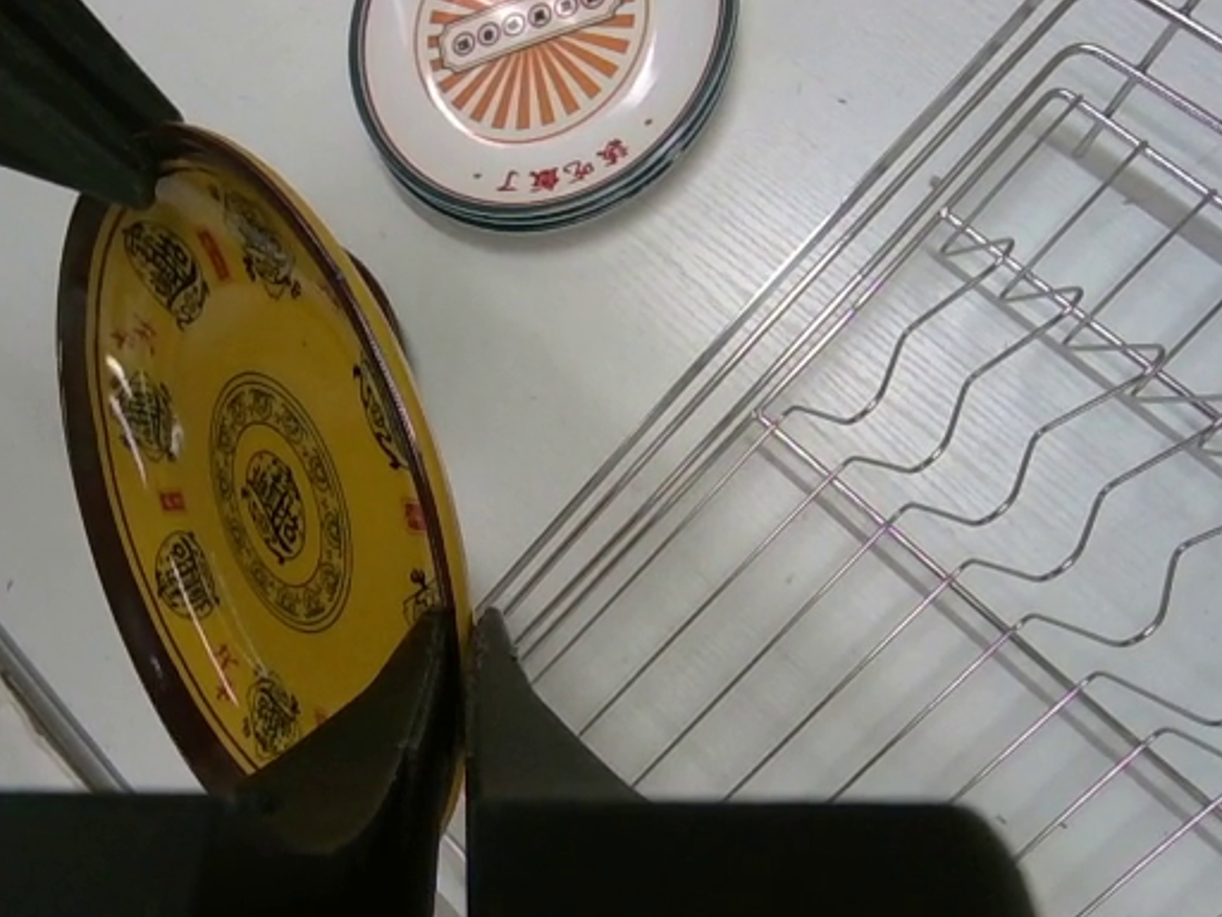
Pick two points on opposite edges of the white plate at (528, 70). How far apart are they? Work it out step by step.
Physical size: about 17.0 cm
Edges: (354, 76), (717, 76)
Size in pixels = 717 - 354 = 363 px
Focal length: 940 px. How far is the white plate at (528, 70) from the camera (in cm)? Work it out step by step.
Depth = focal length * physical size / size in pixels = 940 * 17.0 / 363 = 44.0 cm
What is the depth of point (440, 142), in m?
0.438
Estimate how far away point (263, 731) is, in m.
0.220
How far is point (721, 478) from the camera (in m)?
0.411
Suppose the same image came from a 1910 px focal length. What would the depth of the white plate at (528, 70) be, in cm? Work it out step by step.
Depth = focal length * physical size / size in pixels = 1910 * 17.0 / 363 = 89.4 cm
